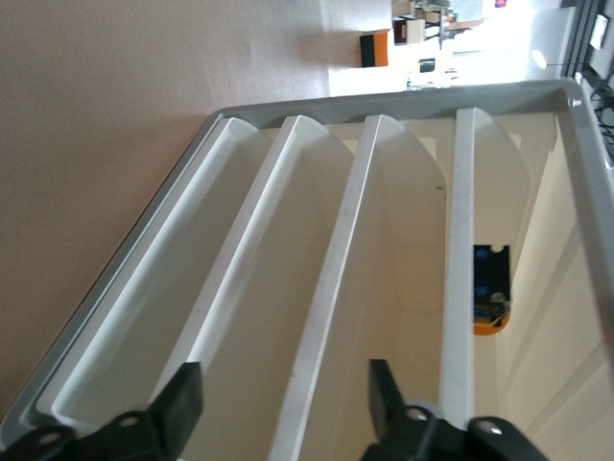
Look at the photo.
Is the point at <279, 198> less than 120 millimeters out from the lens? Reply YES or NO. NO
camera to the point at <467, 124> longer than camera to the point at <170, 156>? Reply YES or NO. NO
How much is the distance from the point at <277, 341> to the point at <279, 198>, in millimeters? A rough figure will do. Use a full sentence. The vector from the point at <277, 341> to the point at <279, 198> has a length of 108 millimeters.
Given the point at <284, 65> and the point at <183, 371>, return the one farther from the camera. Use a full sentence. Between the point at <284, 65> and the point at <183, 371>, the object deeper in the scene is the point at <284, 65>.
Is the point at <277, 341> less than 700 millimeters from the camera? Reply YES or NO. YES
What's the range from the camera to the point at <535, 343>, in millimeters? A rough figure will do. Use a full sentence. The camera is separated from the point at <535, 343> by 301 millimeters.
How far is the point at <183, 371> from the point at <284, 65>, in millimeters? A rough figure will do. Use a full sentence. The distance from the point at <183, 371> to the point at <284, 65> is 443 millimeters.
